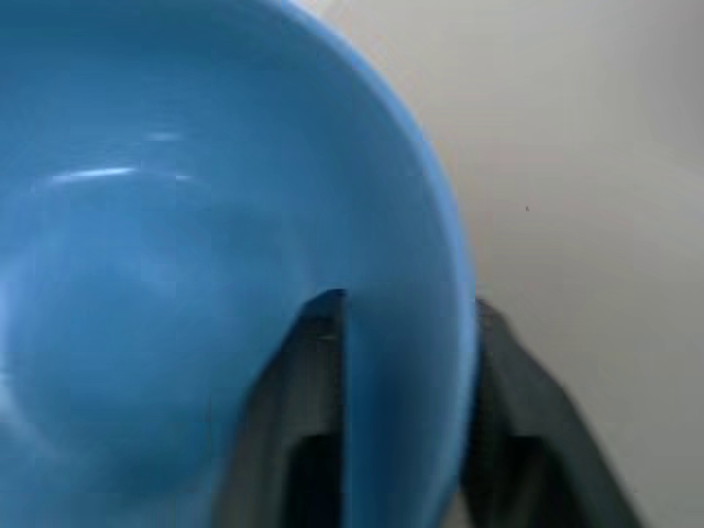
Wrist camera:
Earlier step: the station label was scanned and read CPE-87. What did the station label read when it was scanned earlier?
CPE-87
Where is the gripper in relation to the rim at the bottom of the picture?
One finger on each side of it
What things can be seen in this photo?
A blue bowl, two dark gripper fingers and a pale, plain surface are in view.
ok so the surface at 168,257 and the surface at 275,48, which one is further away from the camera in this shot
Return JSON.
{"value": "surface at 168,257"}
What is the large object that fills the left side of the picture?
It is a shiny blue bowl.
